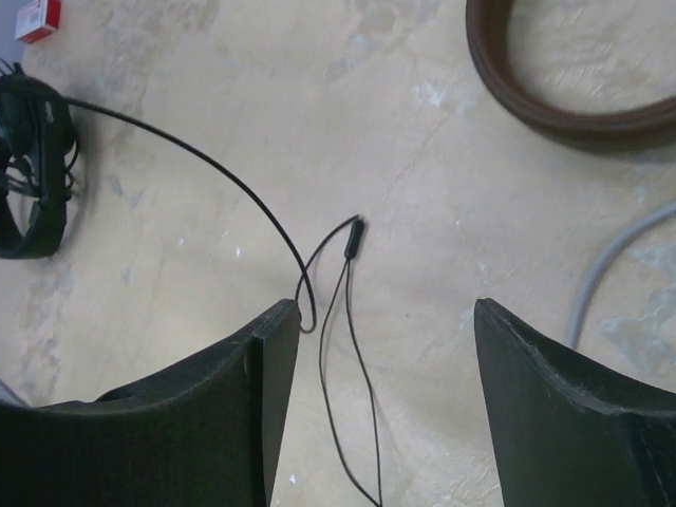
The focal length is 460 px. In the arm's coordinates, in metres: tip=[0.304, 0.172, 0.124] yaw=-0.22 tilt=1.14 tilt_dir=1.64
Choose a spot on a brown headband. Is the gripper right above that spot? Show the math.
Brown headband: at (651, 126)
Spot straight below the gripper: (497, 317)
Gap right in the image ≈ 0.079 m
Gap up in the image ≈ 0.074 m
Image right, in the arm's axes = (cos(yaw), sin(yaw)) = (cos(-0.22), sin(-0.22)) = (0.976, -0.218)
Image up, in the arm's axes = (-sin(yaw), cos(yaw)) = (0.218, 0.976)
Move = gap right · image right + gap up · image up = 0.079 · (0.976, -0.218) + 0.074 · (0.218, 0.976) = (0.093, 0.055) m
Goal = tip + move = (0.304, 0.172) + (0.093, 0.055) = (0.397, 0.227) m
Distance to move = √(0.093² + 0.055²) = 0.108 m
Lined up (within 0.02 m)? 0.108 ≥ 0.02, so no
